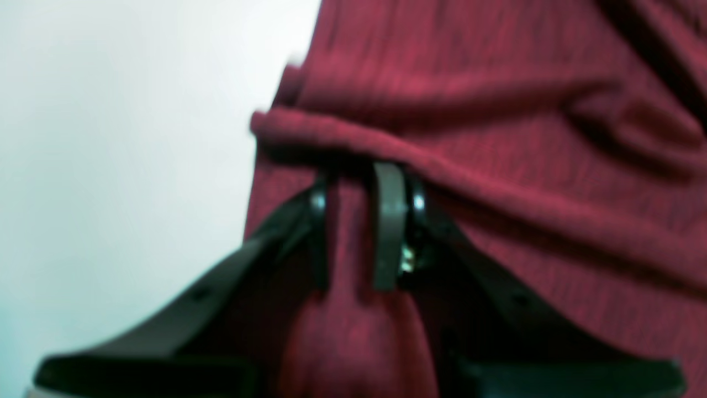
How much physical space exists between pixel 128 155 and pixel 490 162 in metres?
0.133

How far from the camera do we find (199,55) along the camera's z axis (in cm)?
10.4

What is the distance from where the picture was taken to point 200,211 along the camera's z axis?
105mm

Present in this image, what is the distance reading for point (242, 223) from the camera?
0.348ft

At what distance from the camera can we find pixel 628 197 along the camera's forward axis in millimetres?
120

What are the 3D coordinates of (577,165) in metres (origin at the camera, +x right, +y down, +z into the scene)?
(0.087, -0.015, 0.119)

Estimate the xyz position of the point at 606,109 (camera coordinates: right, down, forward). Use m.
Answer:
(0.094, -0.035, 0.113)

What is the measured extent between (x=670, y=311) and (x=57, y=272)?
0.236 metres

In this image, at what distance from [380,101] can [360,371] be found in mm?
99

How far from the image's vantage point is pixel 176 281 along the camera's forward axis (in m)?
0.105

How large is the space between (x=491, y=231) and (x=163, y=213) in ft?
0.398

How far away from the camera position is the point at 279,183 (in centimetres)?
10.9

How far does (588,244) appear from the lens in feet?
0.381

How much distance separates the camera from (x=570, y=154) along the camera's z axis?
0.389 ft

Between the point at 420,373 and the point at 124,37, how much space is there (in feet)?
0.521

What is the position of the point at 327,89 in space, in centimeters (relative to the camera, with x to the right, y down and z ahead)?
(-1.1, -3.9, 10.5)

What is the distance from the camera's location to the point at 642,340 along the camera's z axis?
0.399 ft

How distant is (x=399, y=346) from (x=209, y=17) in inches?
5.38
